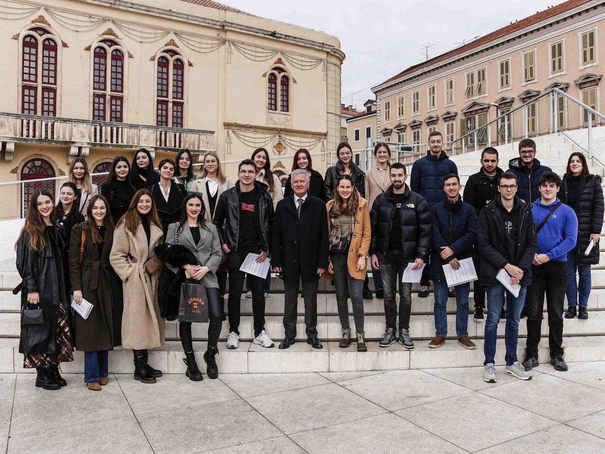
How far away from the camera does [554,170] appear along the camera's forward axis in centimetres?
1017

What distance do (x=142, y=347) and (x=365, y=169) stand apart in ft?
26.0

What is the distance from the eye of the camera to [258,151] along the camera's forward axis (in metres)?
6.08

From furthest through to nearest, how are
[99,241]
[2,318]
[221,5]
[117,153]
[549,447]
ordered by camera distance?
[221,5]
[117,153]
[2,318]
[99,241]
[549,447]

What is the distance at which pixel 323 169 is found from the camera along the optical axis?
2154 centimetres

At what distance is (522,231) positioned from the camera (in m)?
4.74

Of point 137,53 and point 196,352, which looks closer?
point 196,352

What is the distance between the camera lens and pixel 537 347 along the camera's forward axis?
509 centimetres

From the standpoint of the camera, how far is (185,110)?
856 inches

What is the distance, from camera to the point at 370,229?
541 centimetres

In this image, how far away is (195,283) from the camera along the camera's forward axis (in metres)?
4.83

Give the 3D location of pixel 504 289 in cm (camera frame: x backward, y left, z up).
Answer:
(-483, -198, -61)

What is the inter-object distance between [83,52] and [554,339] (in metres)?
20.2

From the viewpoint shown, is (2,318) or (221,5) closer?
(2,318)

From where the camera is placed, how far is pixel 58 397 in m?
4.41

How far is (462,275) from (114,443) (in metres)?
3.59

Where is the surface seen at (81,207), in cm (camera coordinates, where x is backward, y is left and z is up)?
(-564, 250, 22)

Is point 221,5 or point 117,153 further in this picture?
point 221,5

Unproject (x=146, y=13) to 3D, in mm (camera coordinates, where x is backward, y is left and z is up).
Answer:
(-20630, 6472, 8872)

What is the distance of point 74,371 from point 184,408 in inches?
67.9

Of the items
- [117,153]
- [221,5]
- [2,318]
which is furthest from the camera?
[221,5]

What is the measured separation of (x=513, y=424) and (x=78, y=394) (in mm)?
3675

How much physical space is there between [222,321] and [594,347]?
4.03 m
